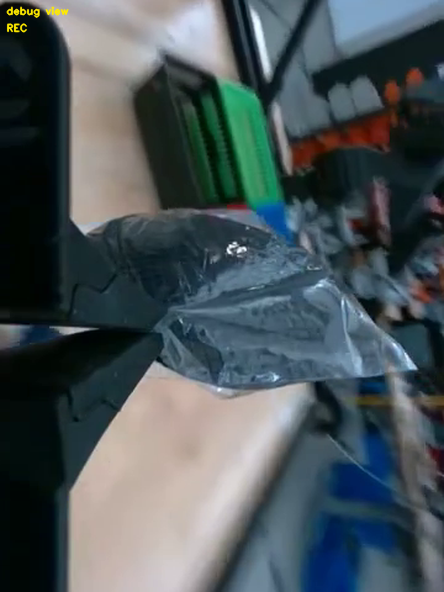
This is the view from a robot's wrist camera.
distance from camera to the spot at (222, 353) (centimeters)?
11.6
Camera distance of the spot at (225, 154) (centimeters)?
45.5
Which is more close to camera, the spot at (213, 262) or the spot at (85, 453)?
spot at (85, 453)
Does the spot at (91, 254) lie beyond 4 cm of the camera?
Yes
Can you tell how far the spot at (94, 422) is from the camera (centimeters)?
6.6
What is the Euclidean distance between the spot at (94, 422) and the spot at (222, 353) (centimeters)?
5.5
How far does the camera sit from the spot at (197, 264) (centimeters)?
12.0
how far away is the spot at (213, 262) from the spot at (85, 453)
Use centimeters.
7.0
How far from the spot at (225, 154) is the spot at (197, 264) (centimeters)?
36.9
